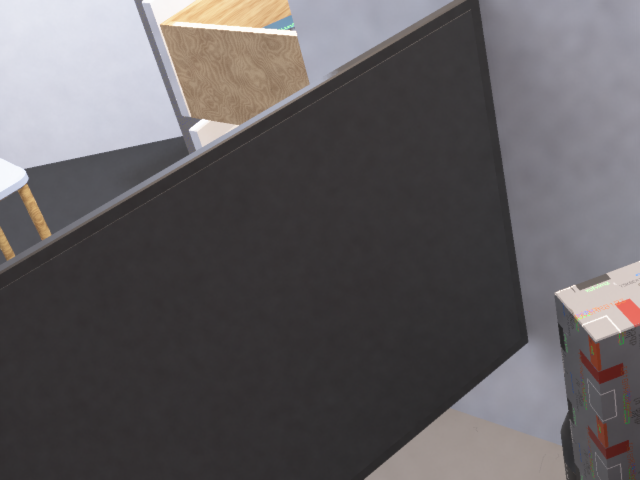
Query: distance from camera to the point at 558,79?
Result: 26.9 inches.
Query: Range to the point at 200,115?
Result: 39.0 inches.
Query: Distance of the point at 467,399 from the lens?
Result: 38.3 inches.
Query: Which of the point at 449,203 or the point at 638,264 is the shorter distance from the camera?
Result: The point at 638,264.
Query: Need depth of the point at 376,459 from the camera.
Result: 30.6 inches.
Query: Quick check: how far is the point at 421,415 from the point at 638,264?
Result: 9.7 inches.
